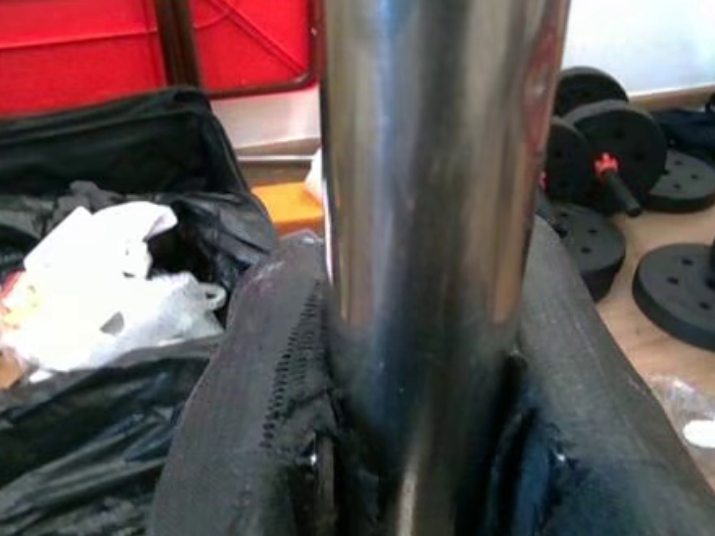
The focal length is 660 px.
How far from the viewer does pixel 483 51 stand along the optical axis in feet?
0.20

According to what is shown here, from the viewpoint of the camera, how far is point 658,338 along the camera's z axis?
0.96 meters

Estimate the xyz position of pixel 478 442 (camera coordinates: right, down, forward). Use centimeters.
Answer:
(1.1, 1.7, 6.6)

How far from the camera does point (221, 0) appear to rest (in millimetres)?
1044

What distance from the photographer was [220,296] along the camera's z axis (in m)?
0.73

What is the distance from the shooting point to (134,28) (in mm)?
1026

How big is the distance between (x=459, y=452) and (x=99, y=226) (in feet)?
2.44

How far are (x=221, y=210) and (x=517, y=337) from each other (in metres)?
0.70

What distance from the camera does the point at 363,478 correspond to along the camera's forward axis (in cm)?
6.4

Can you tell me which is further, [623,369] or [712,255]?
[712,255]

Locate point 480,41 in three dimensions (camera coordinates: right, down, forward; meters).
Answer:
(0.011, -0.021, 0.061)

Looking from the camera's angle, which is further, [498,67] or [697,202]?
[697,202]

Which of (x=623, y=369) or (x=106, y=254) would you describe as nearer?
(x=623, y=369)

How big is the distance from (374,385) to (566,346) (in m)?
0.02

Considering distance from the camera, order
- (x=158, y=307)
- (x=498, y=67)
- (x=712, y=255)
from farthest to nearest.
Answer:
(x=712, y=255) > (x=158, y=307) > (x=498, y=67)

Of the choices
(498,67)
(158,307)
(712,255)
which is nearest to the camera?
(498,67)

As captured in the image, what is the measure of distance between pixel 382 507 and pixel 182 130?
0.86 metres

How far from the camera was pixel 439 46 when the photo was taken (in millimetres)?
61

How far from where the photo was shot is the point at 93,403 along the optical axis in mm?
621

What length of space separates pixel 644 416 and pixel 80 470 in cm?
65.6

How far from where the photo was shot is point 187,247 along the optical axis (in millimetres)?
747

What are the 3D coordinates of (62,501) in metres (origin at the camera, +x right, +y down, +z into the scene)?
(-0.274, 0.216, 0.617)
